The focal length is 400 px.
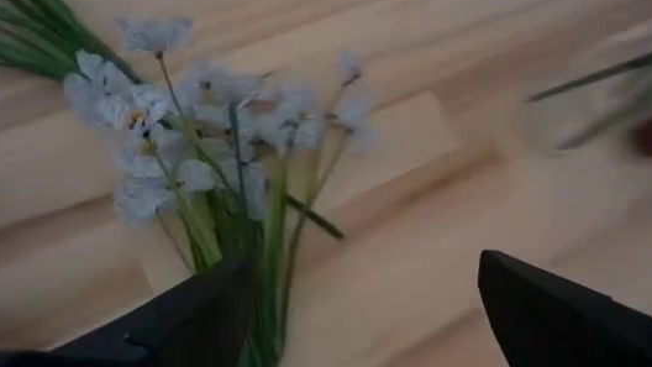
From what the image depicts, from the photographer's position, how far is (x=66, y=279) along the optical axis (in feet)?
0.69

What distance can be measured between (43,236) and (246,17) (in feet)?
0.56

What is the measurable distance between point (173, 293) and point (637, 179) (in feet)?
1.08

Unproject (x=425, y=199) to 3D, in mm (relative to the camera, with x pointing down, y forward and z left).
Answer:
(10, 253, -63)

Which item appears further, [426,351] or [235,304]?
[426,351]

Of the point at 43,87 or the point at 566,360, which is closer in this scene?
the point at 566,360

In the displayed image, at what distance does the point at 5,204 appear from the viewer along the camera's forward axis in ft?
0.70

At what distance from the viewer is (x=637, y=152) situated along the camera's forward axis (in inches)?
11.35

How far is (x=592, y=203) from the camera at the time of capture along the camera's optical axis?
0.27 metres

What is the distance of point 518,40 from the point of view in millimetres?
288

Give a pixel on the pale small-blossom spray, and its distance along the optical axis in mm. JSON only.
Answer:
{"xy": [203, 132], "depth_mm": 238}

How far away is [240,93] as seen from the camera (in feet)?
0.81

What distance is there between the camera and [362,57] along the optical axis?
0.866 feet

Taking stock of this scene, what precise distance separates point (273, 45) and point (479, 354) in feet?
0.76

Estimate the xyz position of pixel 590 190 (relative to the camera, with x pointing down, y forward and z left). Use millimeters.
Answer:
(5, 275, -186)

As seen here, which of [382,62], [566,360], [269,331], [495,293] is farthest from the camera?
[382,62]

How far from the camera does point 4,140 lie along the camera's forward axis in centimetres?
21.9

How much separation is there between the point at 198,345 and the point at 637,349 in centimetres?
7.1
